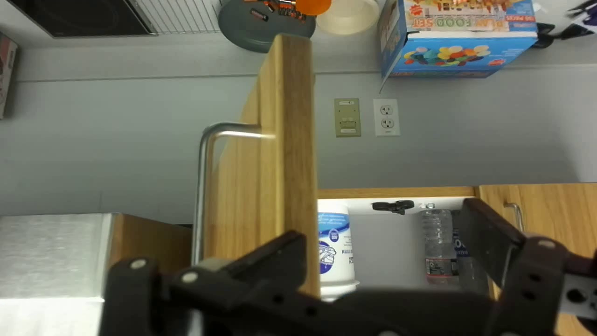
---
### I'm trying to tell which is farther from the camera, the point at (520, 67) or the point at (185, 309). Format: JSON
{"answer": "point at (520, 67)"}

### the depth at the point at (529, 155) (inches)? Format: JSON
{"answer_in": 37.3}

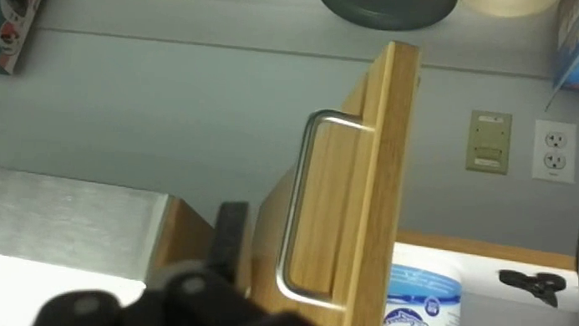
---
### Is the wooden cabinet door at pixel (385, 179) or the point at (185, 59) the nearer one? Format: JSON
{"answer": "wooden cabinet door at pixel (385, 179)"}

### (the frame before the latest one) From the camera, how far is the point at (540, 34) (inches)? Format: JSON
{"answer_in": 38.6}

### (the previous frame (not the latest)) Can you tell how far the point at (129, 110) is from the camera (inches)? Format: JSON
{"answer_in": 39.8}

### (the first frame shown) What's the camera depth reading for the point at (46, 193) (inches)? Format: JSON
{"answer_in": 37.6}

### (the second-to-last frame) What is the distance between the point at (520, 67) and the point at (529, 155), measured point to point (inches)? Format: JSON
{"answer_in": 10.5}

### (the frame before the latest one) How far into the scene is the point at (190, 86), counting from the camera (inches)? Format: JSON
{"answer_in": 40.4}

